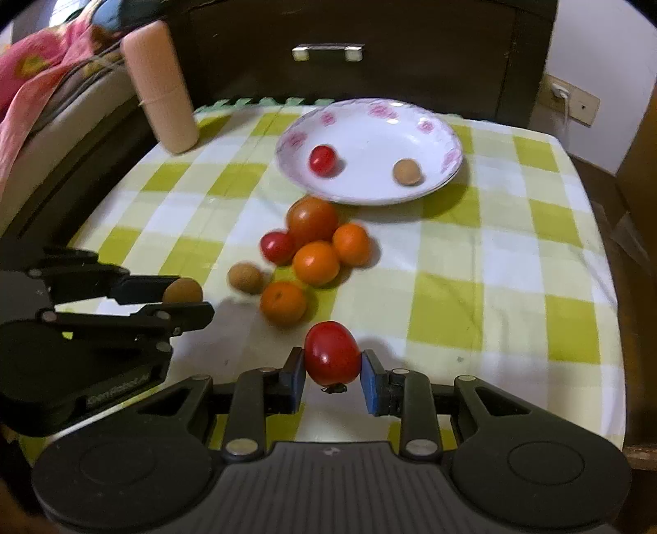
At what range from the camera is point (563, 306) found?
20.0 cm

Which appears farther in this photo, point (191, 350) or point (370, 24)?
point (370, 24)

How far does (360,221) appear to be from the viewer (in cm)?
26.6

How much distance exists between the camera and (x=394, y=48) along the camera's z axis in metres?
0.293

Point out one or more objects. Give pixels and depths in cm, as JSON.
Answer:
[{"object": "brown fruit", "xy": [182, 291], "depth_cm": 17.8}, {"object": "oval red tomato", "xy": [331, 353], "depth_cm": 13.6}]

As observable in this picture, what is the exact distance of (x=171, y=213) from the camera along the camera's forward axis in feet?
0.975

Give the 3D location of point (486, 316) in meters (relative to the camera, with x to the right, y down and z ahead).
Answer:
(0.116, 0.023, 0.208)

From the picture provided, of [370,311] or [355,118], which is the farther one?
[355,118]

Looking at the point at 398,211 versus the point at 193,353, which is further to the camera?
the point at 398,211

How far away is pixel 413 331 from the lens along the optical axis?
0.691ft

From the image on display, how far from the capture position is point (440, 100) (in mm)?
335

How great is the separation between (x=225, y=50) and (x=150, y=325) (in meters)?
0.446

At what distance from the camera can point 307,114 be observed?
31.3cm

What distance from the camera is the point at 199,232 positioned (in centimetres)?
27.9

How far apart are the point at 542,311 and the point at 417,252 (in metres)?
0.116

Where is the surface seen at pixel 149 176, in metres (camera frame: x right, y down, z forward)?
(-0.244, -0.147, 0.339)

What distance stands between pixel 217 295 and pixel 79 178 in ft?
1.011

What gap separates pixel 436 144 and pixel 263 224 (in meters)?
0.200
